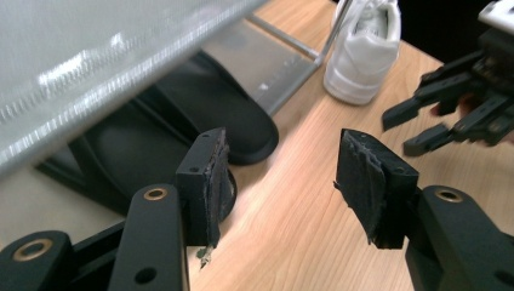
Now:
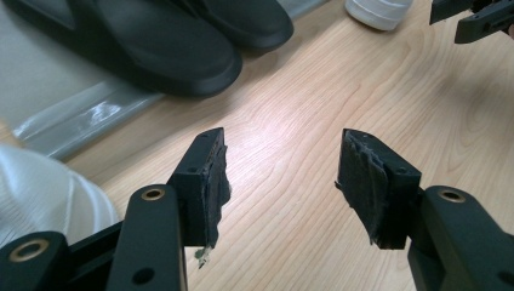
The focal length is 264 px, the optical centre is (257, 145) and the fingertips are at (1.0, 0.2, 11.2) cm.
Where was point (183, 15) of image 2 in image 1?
[177, 145]
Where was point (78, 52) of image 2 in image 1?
[90, 198]
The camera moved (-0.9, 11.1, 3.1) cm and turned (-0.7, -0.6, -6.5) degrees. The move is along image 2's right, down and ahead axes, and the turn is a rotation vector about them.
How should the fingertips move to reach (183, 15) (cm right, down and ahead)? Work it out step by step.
Match in image 1: (177, 145)
Lens distortion: small
With the camera's turn undone = (177, 145) rotated by (0.7, 0.6, 6.5) degrees = (181, 133)
Parallax in y = 133 - 15 = 118 px
Pixels from centre = 133 - 145 = -12 px
Depth = (focal length * move down - pixels from centre * move ahead) / parallax = (264 * 11.1 - (-12) * 3.1) / 118 = (2930.4 - (-37.2)) / 118 = 2967.6 / 118 = 25.1 cm
Right of the camera ≈ -7.1 cm
Down from the camera ≈ -12.6 cm
From the fingertips = (right, down, depth) - fingertips = (-7.1, -12.6, 25.1) - (1.0, 0.2, 11.2) = (-8.1, -12.8, 13.9) cm
If I closed now, would that point be between the fingertips? no
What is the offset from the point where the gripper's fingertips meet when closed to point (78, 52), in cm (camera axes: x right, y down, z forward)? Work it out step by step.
Match in image 1: (90, 198)
Lens distortion: small
With the camera's turn undone = (90, 198) rotated by (0.7, 0.6, 6.5) degrees = (89, 175)
Parallax in y = 175 - 52 = 123 px
Pixels from centre = 175 - 145 = 30 px
Depth = (focal length * move down - pixels from centre * move ahead) / parallax = (264 * 11.1 - 30 * 3.1) / 123 = (2930.4 - 93) / 123 = 2837.4 / 123 = 23.1 cm
Right of the camera ≈ -15.8 cm
Down from the camera ≈ -8.2 cm
From the fingertips = (right, down, depth) - fingertips = (-15.8, -8.2, 23.1) - (1.0, 0.2, 11.2) = (-16.8, -8.4, 11.9) cm
If I closed now, would that point be between the fingertips? no
